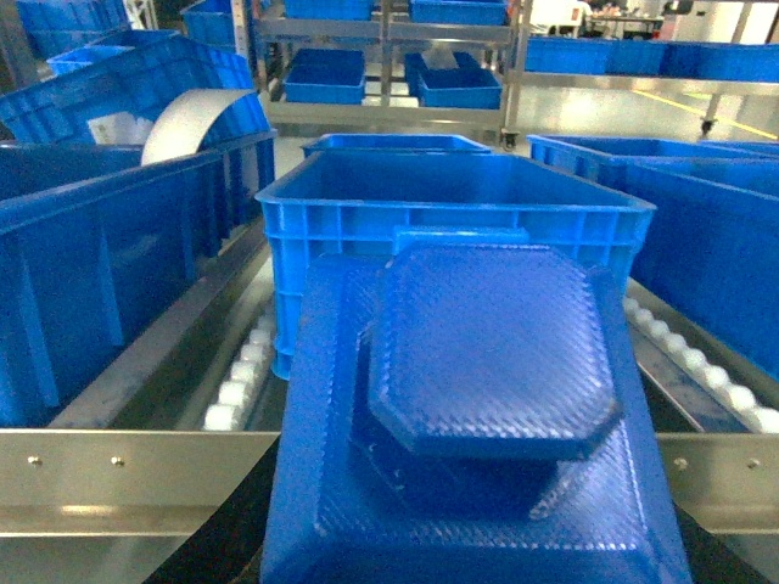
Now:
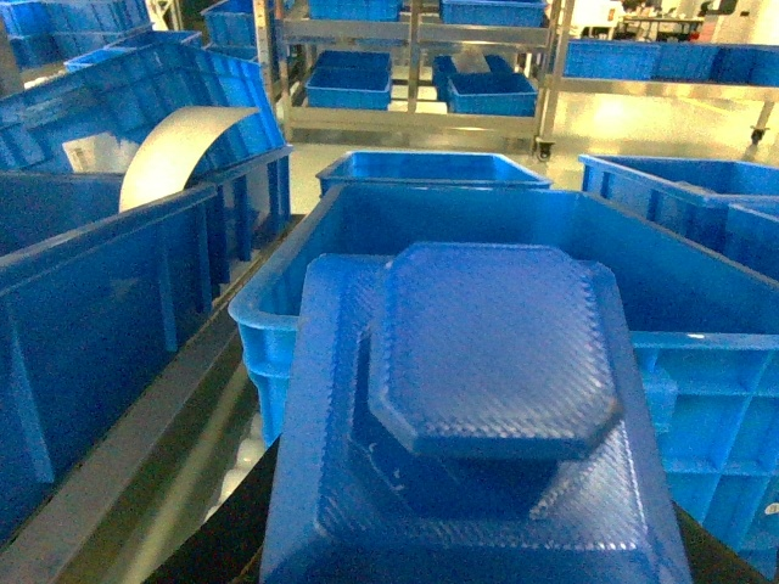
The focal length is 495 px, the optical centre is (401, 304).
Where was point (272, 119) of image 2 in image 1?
[258, 106]
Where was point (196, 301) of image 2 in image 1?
[206, 245]
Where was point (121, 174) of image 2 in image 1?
[139, 145]
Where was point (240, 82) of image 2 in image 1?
[231, 72]
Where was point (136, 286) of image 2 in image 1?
[167, 220]
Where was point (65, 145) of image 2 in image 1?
[90, 122]
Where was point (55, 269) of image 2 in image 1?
[122, 191]
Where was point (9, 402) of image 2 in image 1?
[97, 279]
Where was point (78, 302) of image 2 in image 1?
[133, 220]
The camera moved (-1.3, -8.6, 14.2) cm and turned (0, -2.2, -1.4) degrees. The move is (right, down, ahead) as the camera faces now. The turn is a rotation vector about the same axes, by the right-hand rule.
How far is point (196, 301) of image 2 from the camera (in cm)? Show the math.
In image 1: (206, 245)
Lens distortion: small
With the camera's turn undone = (206, 245) rotated by (0, 2.2, 1.4) degrees = (229, 241)
Shift in y = 241 - 301 = -60 px
Pixels from centre = 241 - 304 = -63 px
Depth = (focal length × move down - pixels from centre × move ahead) / shift = (495 × (-8.6) - (-63) × 14.2) / (-60) = (-4257 - (-894.6)) / (-60) = -3362.4 / (-60) = 56.0 cm
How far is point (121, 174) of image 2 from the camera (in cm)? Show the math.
In image 1: (139, 145)
Lens distortion: small
With the camera's turn undone = (139, 145) rotated by (0, 2.2, 1.4) degrees = (167, 142)
Shift in x = 167 - 121 = 46 px
Pixels from centre = 167 - 401 = -234 px
Depth = (focal length × move right - pixels from centre × move ahead) / shift = (495 × (-1.3) - (-234) × 14.2) / 46 = (-643.5 - (-3322.8)) / 46 = 2679.3 / 46 = 58.2 cm
